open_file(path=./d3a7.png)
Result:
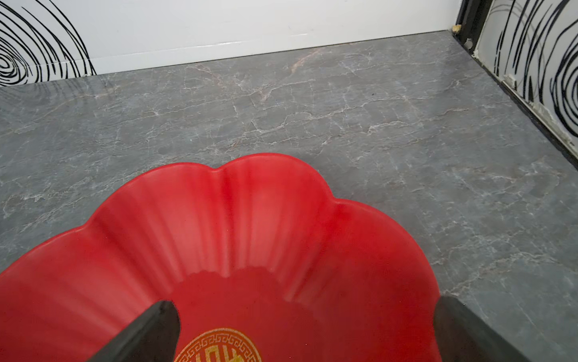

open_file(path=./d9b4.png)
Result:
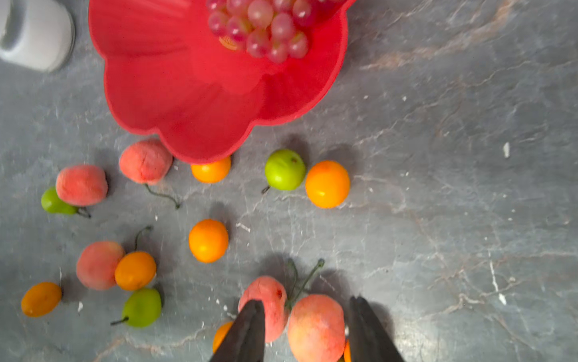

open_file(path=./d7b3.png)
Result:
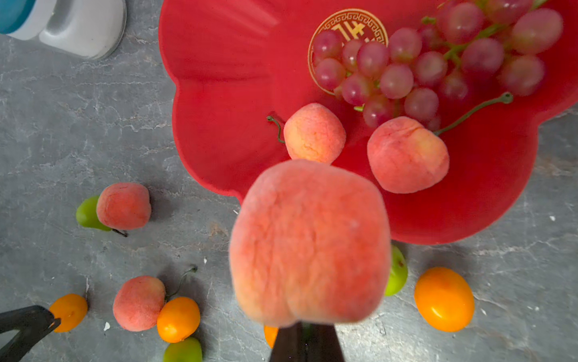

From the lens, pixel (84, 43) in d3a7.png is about 43.8 cm away.
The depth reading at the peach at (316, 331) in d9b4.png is 18.2 cm.
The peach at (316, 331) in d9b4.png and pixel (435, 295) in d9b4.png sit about 8.4 cm from each other.
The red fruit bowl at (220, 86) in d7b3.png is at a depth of 20.5 cm.
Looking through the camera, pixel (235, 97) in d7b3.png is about 20.9 cm away.
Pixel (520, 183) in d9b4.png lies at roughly 16.3 cm from the camera.
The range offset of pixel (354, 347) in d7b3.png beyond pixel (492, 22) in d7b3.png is 8.3 cm.
